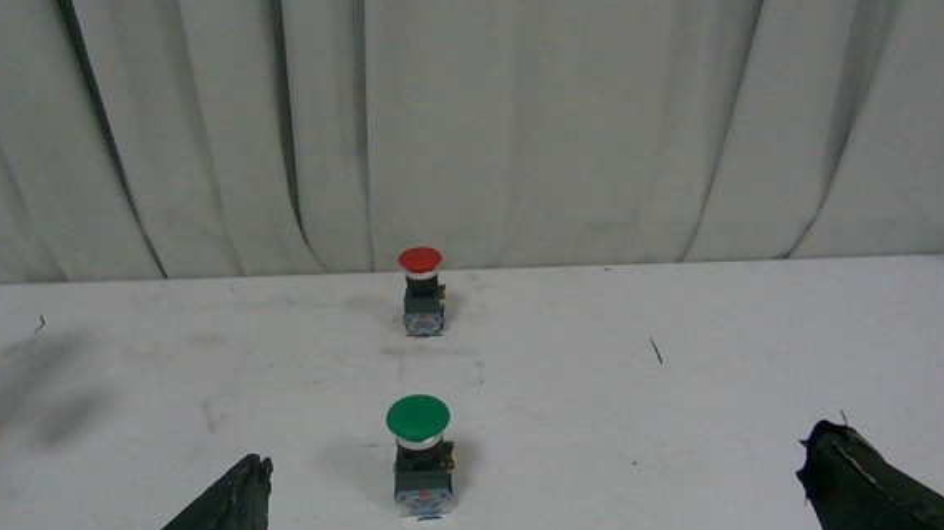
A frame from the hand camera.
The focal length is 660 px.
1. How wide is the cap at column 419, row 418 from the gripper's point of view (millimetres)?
34 mm.
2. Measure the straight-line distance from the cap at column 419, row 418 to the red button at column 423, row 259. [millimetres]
214 mm.
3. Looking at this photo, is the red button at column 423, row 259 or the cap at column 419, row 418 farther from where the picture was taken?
The red button.
